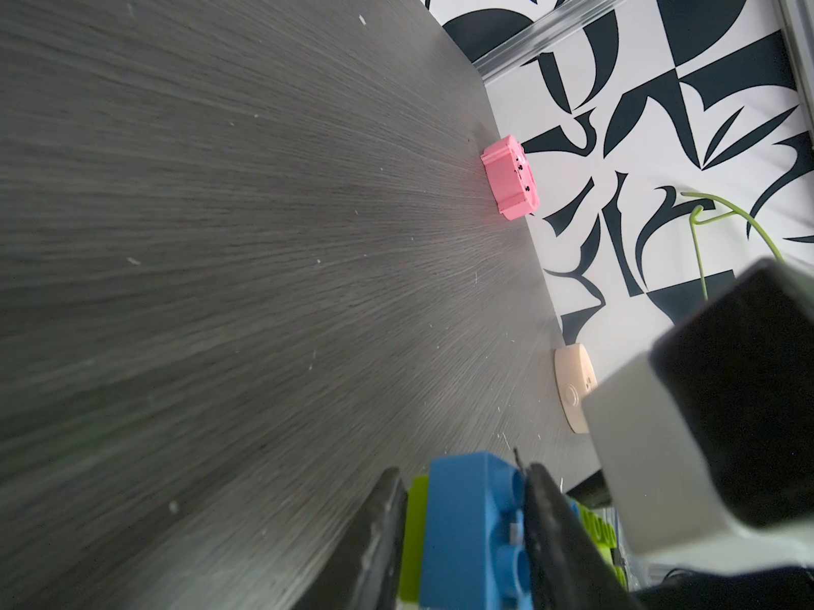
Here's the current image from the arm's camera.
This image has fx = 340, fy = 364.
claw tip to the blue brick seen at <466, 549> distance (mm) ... 23
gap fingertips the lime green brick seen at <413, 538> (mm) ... 18
